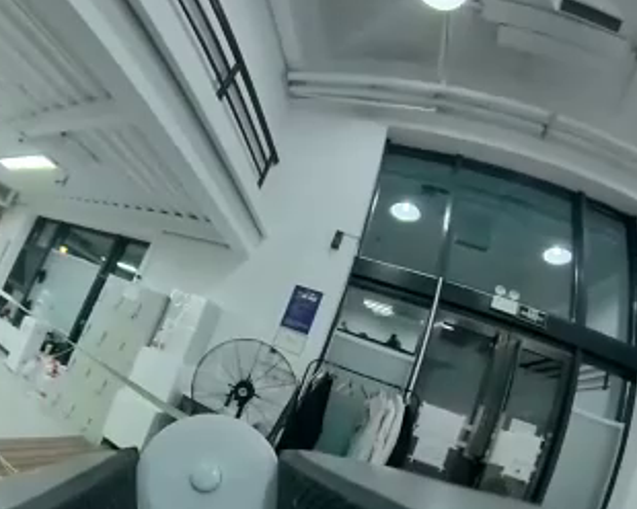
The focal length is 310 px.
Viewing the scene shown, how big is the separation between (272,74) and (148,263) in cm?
291.0

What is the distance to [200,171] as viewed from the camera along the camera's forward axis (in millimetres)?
2252

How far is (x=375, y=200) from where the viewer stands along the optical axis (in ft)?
13.642

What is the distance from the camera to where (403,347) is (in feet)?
10.940

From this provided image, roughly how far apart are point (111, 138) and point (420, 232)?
3543mm

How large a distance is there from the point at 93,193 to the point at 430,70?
5.272 metres

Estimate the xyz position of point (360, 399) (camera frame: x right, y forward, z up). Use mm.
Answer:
(461, 2900, -1360)

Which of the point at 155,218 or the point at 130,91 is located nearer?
the point at 130,91

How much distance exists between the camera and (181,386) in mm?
2635

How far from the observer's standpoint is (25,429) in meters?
1.678

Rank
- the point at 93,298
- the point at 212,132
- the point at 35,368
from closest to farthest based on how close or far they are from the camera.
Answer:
the point at 212,132 → the point at 35,368 → the point at 93,298

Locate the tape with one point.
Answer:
(130, 384)

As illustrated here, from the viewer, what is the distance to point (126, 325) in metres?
2.772

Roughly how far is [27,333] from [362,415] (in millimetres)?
4543

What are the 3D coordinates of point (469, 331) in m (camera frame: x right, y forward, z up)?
(1.646, 3.366, -0.765)

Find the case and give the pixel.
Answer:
(206, 487)

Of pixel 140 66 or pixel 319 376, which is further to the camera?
pixel 319 376

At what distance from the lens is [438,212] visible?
13.341 feet

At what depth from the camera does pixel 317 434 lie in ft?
9.172
